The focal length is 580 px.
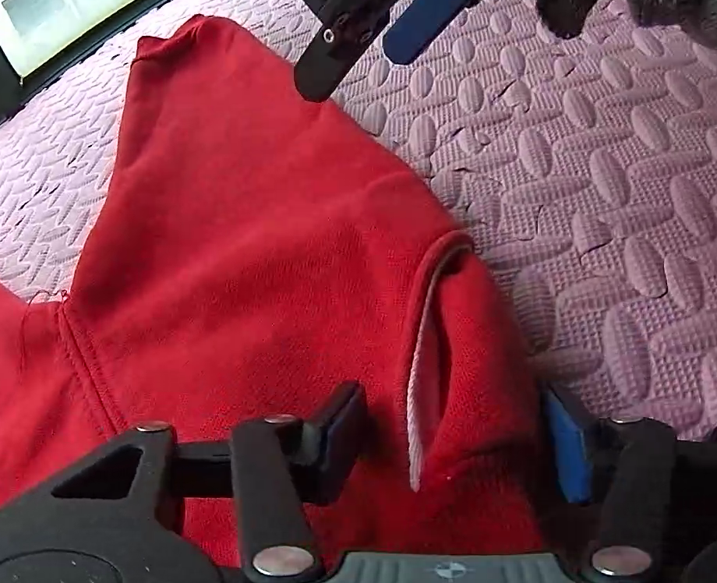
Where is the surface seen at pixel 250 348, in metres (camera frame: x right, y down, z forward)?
(-0.037, 0.020, 0.197)

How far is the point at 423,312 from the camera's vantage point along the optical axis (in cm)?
17.1

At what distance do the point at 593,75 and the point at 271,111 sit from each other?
7.03 inches

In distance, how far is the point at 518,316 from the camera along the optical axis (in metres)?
0.193

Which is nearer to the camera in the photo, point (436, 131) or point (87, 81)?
point (436, 131)

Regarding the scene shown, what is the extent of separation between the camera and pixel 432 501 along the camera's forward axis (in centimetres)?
13.1

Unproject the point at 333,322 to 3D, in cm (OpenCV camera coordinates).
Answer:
(-0.9, 1.0, 19.5)

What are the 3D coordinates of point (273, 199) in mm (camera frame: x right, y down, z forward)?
(-39, -42, 263)

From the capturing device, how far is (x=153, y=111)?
0.384m

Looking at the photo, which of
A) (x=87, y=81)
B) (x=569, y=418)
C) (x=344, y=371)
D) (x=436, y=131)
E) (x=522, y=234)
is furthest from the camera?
(x=87, y=81)

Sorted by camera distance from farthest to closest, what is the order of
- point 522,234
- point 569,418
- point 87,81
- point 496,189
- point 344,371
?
point 87,81 > point 496,189 > point 522,234 > point 344,371 > point 569,418

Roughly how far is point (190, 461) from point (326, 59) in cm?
15.1

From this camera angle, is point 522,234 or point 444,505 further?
point 522,234

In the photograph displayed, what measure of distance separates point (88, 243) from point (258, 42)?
195 millimetres

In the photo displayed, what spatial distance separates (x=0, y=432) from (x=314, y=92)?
0.692ft

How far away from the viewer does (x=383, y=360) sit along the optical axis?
0.176 m

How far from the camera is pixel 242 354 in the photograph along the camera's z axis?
0.645 ft

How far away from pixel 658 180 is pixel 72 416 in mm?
253

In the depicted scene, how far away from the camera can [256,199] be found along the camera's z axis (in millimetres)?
270

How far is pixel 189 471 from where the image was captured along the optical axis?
0.328ft

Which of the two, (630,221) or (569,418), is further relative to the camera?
(630,221)

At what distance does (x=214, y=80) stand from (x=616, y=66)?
270 mm

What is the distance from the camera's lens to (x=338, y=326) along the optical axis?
0.636 ft
